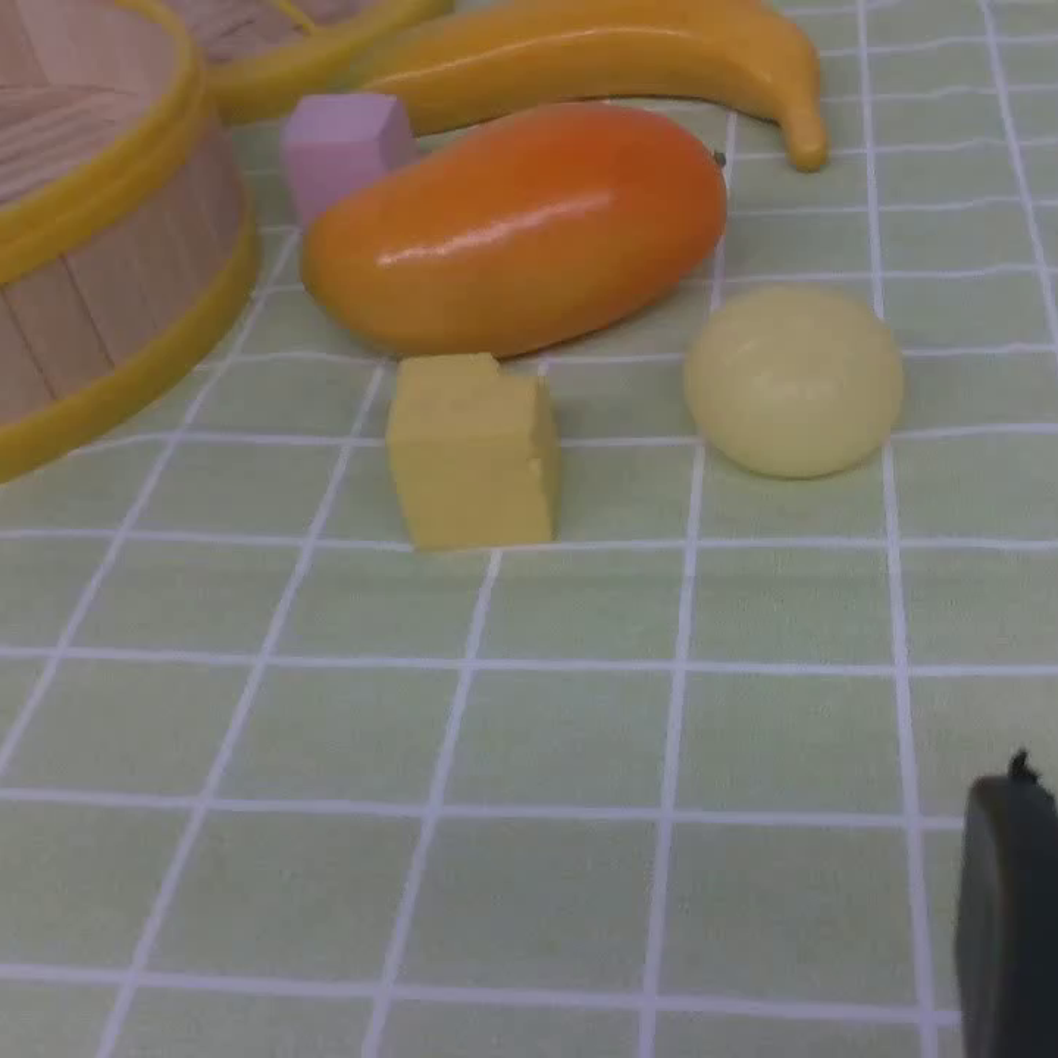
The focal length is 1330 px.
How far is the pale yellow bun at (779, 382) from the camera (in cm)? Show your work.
Real size ≈ 5.4 cm
Endpoints: (685, 382), (904, 382)
Size in pixels = 904 - 685 = 219 px
Depth = focal length * real size / size in pixels = 1330 * 5.4 / 219 = 32.8 cm
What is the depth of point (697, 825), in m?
0.265
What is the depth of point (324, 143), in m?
0.426
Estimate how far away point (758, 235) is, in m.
0.427
